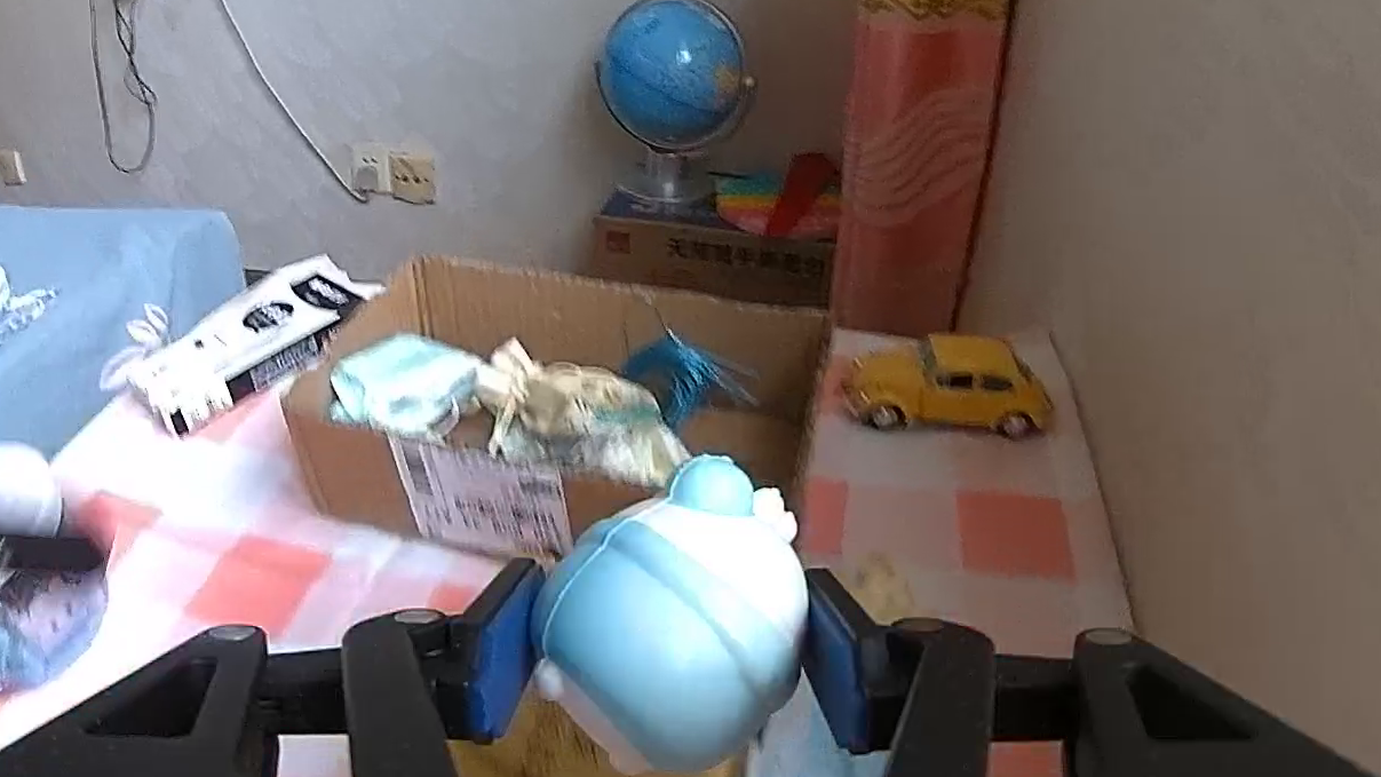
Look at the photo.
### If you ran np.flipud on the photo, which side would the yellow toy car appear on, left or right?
right

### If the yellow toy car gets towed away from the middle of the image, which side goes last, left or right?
left

